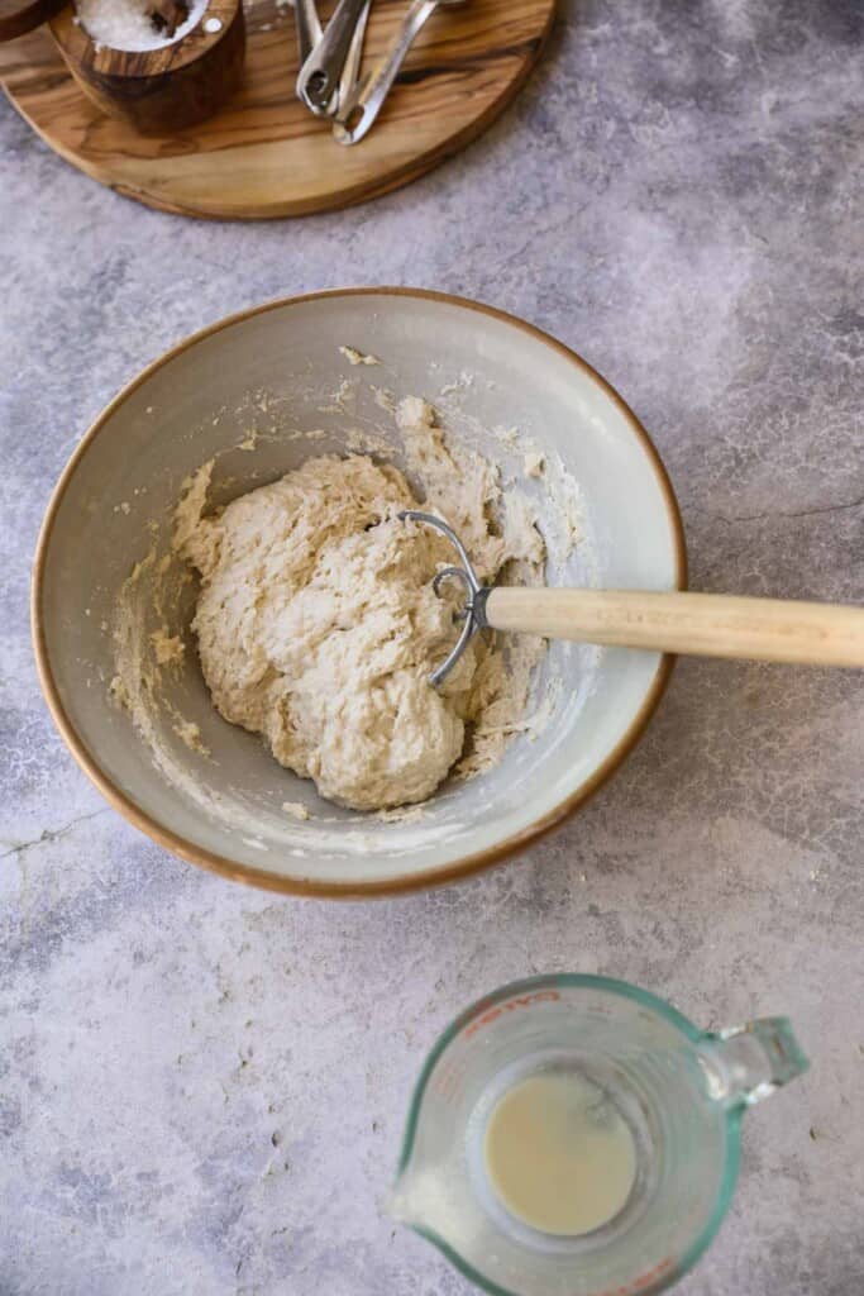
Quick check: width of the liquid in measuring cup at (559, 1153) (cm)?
7.0 cm.
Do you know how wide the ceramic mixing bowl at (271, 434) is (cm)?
26.3 cm.
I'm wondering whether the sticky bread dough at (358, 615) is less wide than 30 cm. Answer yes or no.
Yes.
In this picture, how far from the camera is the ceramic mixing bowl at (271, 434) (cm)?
83.8 cm.
